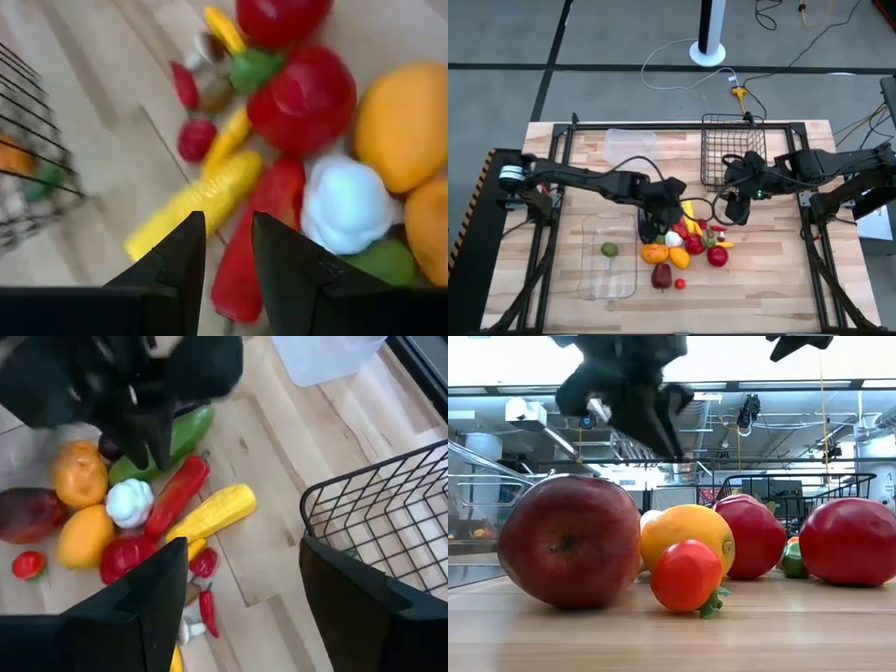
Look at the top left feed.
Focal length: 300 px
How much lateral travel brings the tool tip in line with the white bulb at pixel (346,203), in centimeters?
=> 7 right
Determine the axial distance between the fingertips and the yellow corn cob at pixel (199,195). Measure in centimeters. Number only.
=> 10
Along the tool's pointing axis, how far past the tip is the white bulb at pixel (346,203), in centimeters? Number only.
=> 5
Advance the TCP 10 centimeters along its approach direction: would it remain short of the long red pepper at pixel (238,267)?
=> No.
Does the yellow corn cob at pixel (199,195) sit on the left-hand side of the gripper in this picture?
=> Yes.
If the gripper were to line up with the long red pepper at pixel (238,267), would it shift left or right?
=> right
